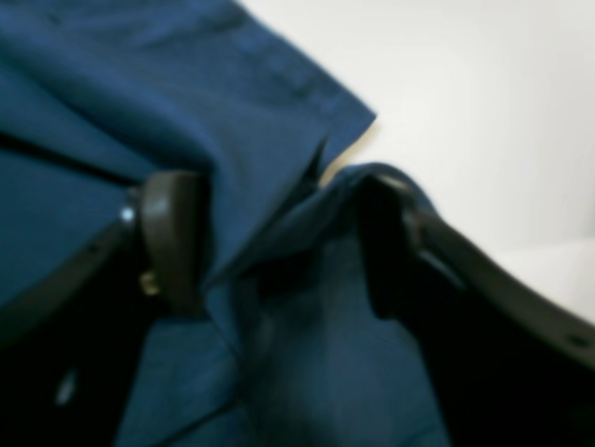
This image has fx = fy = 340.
Estimate the true distance between point (383, 100) and point (460, 99).
1.4in

Estimate the real-world distance between point (256, 87) and point (232, 336).
3.7in

Now determine: point (532, 36) or point (232, 336), which is farther from the camera?
point (532, 36)

